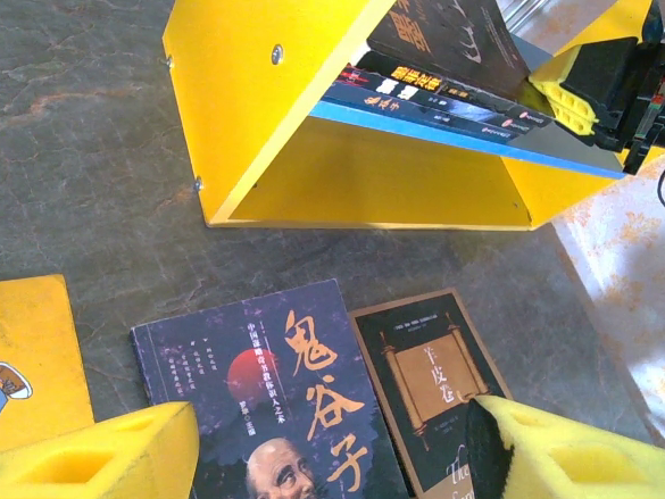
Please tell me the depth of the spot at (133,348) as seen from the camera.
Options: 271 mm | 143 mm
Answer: 271 mm
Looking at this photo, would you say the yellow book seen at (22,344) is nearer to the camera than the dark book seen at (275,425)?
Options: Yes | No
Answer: Yes
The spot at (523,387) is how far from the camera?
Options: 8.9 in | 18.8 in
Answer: 18.8 in
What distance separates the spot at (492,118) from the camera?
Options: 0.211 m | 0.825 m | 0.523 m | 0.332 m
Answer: 0.332 m
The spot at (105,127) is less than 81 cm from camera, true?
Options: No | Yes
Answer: Yes
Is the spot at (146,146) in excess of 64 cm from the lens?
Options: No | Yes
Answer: No
